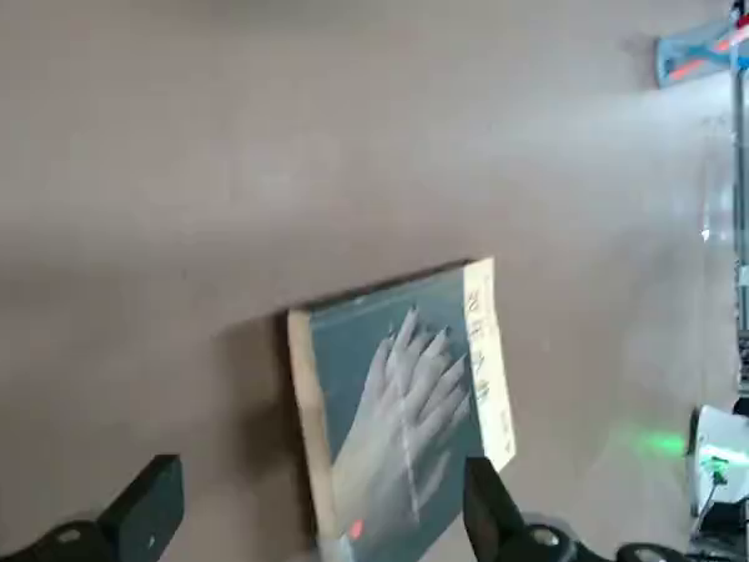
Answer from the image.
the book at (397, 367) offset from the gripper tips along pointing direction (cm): 12.2
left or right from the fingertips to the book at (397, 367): right
